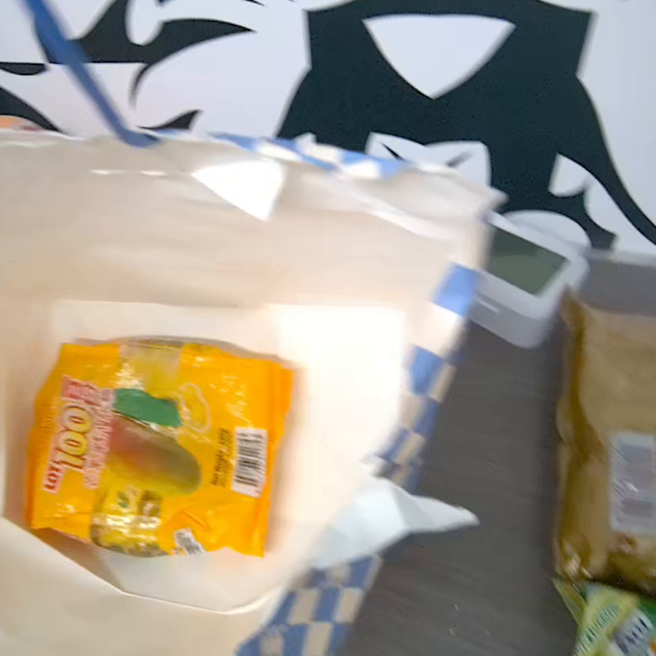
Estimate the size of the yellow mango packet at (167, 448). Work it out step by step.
Physical span: about 17.7 cm
Endpoints: (34, 427), (273, 466)
Apparent span = sqrt((273 - 34)^2 + (466 - 427)^2) = 242 px
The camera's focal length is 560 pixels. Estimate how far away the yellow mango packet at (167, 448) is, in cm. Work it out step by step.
Distance from the camera = focal length * physical span / apparent span = 560 * 17.7 / 242 = 41.0 cm
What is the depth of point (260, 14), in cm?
51.7
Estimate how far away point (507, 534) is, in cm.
37.9
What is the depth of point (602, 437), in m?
0.357
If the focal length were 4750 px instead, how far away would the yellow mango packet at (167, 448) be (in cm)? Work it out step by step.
Distance from the camera = focal length * physical span / apparent span = 4750 * 17.7 / 242 = 347.4 cm
